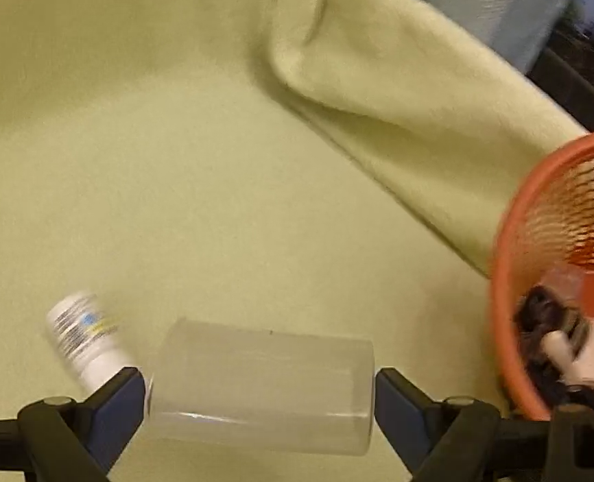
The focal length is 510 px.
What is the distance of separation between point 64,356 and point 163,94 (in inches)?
10.66

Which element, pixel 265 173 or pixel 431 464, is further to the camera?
pixel 265 173

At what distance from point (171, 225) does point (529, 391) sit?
0.777 ft

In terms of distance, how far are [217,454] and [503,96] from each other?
0.391 metres

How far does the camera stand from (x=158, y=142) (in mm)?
373

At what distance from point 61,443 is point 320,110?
496mm

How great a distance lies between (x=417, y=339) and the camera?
35.8cm

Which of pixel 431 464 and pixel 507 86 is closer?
pixel 431 464

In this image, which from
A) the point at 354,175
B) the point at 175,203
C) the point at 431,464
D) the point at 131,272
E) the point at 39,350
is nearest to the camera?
the point at 431,464

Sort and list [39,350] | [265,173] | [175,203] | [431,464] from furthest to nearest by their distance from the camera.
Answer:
[265,173], [175,203], [39,350], [431,464]

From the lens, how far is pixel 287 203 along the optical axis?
403mm

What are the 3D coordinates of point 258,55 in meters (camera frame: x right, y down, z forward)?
(-0.040, -0.198, 0.522)

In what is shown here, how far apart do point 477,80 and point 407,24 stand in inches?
3.45

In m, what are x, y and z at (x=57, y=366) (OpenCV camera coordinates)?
(-0.113, 0.059, 0.218)

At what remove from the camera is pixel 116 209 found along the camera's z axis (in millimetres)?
307

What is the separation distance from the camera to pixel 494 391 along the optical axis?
1.177ft

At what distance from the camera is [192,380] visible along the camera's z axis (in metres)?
0.142

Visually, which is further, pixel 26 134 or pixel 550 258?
pixel 550 258

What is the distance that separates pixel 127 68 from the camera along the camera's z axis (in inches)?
15.23

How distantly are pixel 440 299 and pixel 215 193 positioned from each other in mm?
200

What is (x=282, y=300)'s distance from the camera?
32.3 centimetres

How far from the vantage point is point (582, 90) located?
1020mm

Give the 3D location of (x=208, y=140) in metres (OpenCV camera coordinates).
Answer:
(-0.072, -0.082, 0.410)
